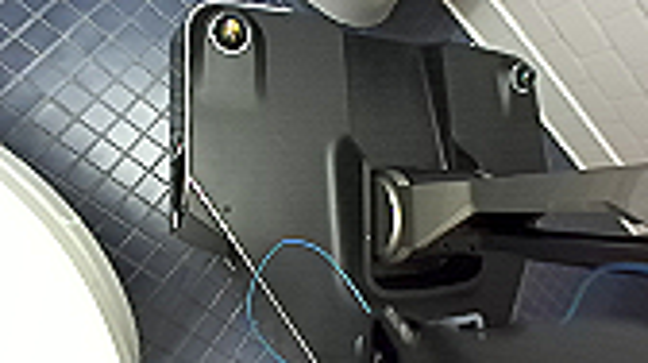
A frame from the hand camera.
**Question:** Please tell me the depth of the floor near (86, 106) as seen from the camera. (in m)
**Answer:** ~0.640 m.

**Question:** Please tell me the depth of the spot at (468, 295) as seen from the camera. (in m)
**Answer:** ~0.534 m.

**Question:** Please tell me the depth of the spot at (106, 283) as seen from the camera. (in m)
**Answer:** ~0.298 m.

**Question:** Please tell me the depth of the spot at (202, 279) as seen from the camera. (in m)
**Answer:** ~0.704 m.

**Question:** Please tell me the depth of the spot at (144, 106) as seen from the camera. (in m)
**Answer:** ~0.673 m.

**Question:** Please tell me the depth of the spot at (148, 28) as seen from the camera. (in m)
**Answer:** ~0.678 m.

